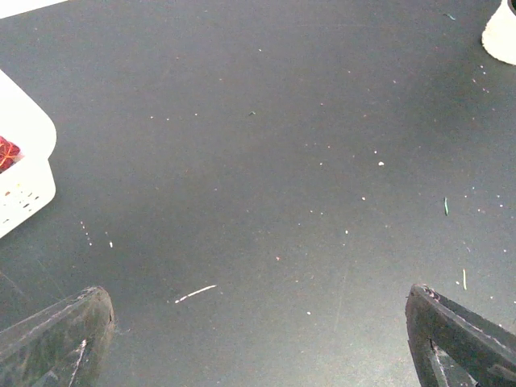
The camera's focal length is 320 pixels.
the red gift ornament sideways distance from gripper (meters) ... 0.265 left
jaw tips to the red gift ornament forward along the gripper's pointing direction (meters) ... 0.240
